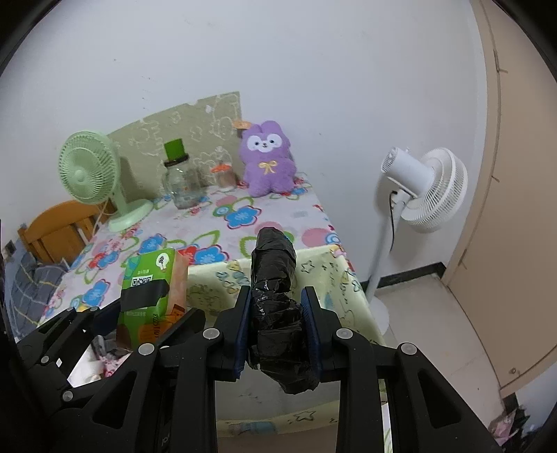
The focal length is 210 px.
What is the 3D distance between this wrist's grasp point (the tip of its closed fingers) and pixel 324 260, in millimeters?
98

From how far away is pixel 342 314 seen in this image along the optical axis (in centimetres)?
18.2

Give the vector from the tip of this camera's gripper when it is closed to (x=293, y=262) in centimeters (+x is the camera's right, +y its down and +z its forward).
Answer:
(1.0, -2.2, 0.6)

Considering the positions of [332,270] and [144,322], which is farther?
[332,270]

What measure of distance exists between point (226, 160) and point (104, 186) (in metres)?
0.377

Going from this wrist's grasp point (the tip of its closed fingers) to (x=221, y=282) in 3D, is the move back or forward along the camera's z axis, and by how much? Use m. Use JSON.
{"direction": "forward", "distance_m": 0.082}

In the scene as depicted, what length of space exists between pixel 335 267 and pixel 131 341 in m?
0.183

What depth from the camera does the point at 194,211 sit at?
0.529 metres

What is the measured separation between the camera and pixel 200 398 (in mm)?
45

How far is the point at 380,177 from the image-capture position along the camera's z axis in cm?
69.8

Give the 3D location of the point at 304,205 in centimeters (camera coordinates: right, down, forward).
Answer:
(6.3, -7.7, 48.4)

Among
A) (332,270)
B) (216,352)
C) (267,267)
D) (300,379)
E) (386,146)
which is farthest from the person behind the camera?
(386,146)

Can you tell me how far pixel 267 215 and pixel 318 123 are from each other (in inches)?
13.96

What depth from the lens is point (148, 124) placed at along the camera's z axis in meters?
0.518

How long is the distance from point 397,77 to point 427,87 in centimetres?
14.2

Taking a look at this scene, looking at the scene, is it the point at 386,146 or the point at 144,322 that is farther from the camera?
the point at 386,146

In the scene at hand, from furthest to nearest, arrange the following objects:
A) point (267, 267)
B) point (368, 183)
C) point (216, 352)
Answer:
point (368, 183)
point (267, 267)
point (216, 352)

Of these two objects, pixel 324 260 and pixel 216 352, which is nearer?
pixel 216 352

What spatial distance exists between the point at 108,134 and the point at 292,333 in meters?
0.815

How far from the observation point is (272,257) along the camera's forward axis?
123 mm

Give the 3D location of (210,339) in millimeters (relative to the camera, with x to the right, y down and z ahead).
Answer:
(-25, 38, 73)

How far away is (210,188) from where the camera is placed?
640mm

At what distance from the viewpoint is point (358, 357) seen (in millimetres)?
62

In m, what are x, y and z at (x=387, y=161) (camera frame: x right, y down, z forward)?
(0.333, -0.234, 0.556)

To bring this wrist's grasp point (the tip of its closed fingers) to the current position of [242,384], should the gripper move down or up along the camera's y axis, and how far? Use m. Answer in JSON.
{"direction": "down", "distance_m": 0.116}

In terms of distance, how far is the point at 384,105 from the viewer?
541 mm

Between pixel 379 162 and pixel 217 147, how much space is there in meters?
0.547
